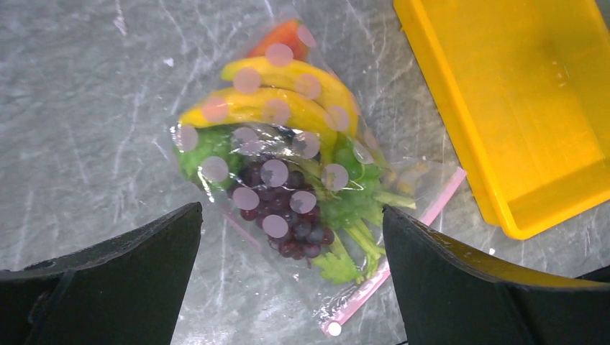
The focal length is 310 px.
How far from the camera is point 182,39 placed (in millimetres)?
403

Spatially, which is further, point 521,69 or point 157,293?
point 521,69

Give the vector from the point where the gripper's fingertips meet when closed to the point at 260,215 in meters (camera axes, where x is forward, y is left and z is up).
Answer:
(0.182, 0.041, -0.027)

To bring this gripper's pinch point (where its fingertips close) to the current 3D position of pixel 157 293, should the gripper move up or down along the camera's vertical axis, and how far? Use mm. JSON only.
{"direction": "down", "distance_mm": 23}

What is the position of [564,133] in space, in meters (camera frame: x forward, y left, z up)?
(0.456, -0.386, 0.061)

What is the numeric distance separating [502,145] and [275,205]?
0.35m

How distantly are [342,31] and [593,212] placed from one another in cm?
45.3

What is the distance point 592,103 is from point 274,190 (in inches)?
19.11

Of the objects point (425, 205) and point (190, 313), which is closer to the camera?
point (190, 313)

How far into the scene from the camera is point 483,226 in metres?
0.43

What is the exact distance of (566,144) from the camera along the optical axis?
454 millimetres

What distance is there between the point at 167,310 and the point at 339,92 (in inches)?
9.57

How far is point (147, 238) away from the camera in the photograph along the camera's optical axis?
0.10m

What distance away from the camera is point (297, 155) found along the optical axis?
0.29 meters

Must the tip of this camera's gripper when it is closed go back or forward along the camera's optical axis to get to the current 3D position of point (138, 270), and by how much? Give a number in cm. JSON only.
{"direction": "back", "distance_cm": 5.7}

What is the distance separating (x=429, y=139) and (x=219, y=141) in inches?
11.40

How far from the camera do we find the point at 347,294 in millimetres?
383

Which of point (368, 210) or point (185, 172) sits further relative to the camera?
point (368, 210)

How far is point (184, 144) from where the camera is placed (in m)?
0.29

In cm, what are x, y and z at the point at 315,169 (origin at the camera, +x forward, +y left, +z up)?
(29.7, -1.1, 0.5)

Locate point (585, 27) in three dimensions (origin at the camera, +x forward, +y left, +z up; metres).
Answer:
(0.421, -0.385, 0.201)

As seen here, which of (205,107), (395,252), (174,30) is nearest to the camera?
(395,252)

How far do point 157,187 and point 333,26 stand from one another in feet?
1.04

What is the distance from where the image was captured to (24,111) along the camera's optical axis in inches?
14.68

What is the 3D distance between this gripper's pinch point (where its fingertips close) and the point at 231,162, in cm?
16.4

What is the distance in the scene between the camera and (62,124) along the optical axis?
376 mm

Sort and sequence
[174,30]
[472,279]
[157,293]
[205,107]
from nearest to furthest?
[472,279], [157,293], [205,107], [174,30]
